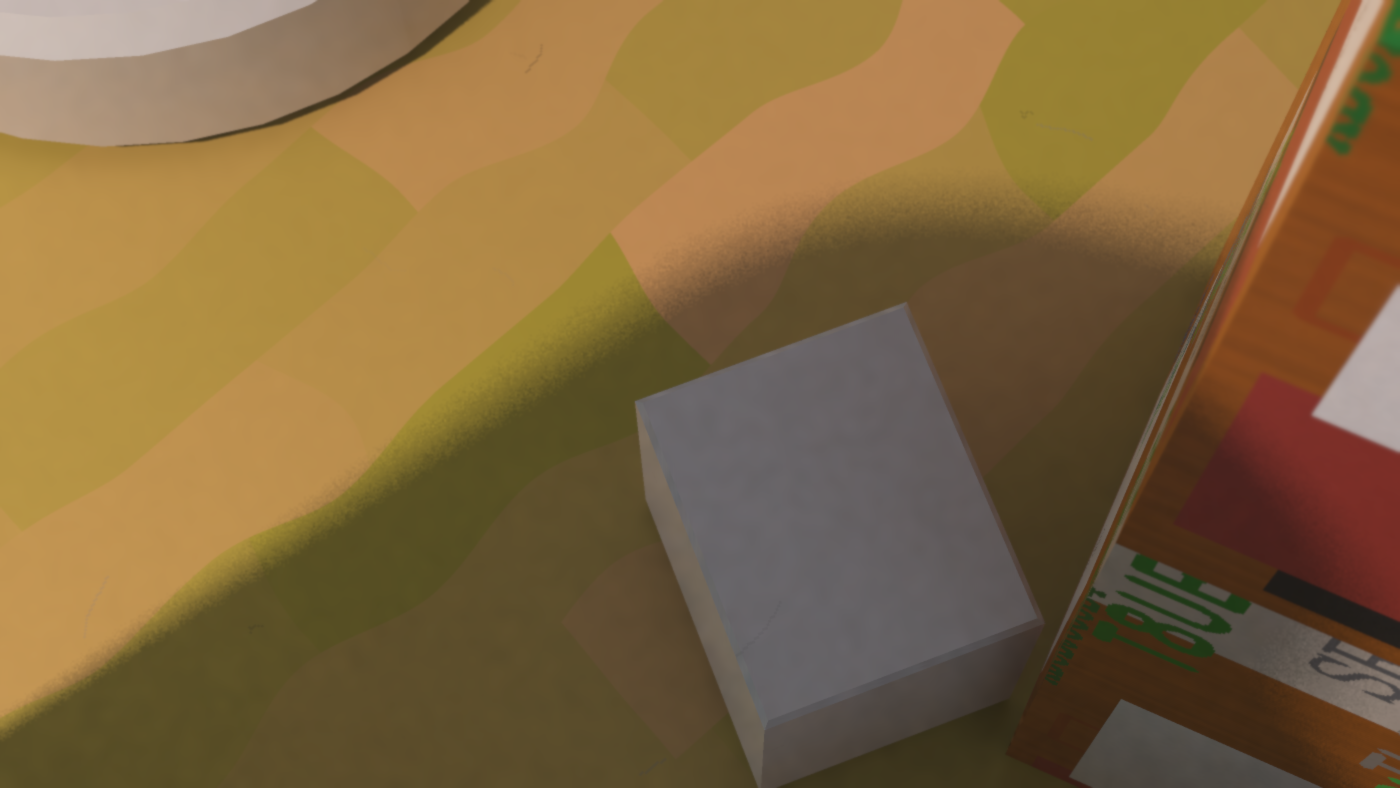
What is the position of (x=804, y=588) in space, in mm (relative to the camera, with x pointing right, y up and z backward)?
(12, -22, -306)

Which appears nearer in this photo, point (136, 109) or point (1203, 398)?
point (1203, 398)

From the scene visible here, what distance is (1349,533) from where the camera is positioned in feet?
0.706

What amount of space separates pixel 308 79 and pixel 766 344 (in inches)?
2.75

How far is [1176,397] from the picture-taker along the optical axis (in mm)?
252

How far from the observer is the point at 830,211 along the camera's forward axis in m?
0.366

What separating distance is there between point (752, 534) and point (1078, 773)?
5.7 cm

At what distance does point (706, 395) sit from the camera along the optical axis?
313 millimetres

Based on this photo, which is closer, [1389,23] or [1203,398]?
[1389,23]

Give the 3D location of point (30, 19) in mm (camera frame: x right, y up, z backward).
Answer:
(-83, 46, -337)

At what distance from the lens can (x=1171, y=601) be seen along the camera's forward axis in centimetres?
25.2

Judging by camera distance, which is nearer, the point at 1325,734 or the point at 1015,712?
the point at 1325,734

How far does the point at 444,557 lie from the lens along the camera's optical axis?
0.351 meters

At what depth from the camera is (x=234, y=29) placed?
0.340 meters

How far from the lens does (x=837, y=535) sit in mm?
307

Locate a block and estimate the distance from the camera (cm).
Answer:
[835,546], 30.7 cm

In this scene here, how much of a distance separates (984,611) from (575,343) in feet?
0.262

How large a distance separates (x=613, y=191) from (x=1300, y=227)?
0.669 feet
